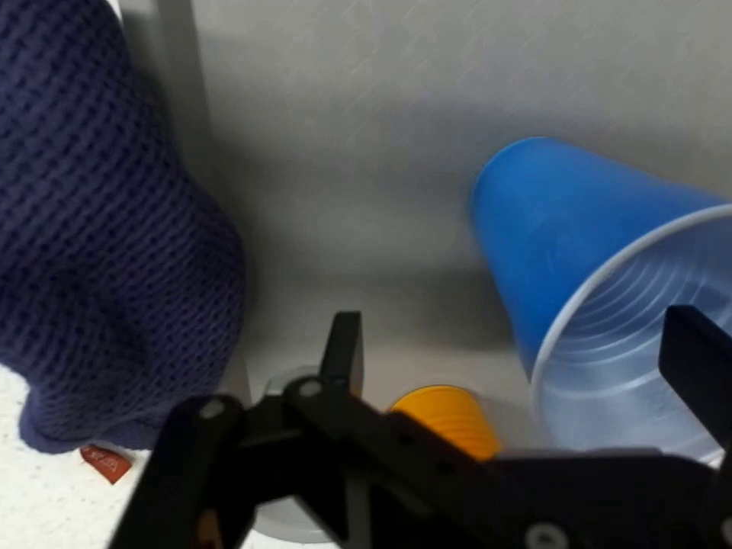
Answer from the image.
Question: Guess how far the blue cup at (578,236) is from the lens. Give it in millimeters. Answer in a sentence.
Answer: From where the picture was taken, the blue cup at (578,236) is about 140 mm away.

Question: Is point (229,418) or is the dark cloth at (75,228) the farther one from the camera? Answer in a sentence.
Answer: Comparing point (229,418) with the dark cloth at (75,228), the object at greater depth is the dark cloth at (75,228).

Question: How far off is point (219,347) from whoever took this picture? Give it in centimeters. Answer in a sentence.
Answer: In camera coordinates, point (219,347) has a depth of 22.1 cm.

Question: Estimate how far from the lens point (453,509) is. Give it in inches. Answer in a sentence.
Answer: The depth of point (453,509) is 3.0 in.

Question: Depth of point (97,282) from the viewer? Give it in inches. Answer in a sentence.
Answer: The distance from the camera to point (97,282) is 6.9 in.

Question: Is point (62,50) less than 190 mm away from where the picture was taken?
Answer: yes

